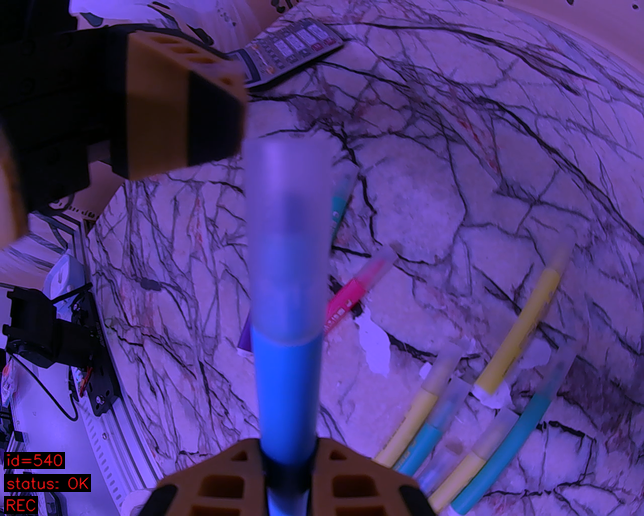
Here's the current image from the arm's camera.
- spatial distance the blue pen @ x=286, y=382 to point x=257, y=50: 507 millimetres
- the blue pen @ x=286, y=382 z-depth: 63 millimetres
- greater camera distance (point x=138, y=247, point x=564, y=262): Point x=138, y=247
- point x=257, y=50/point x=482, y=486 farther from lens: Point x=257, y=50
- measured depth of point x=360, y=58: 349 millimetres
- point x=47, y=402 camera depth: 456 millimetres
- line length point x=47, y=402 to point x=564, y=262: 752 millimetres
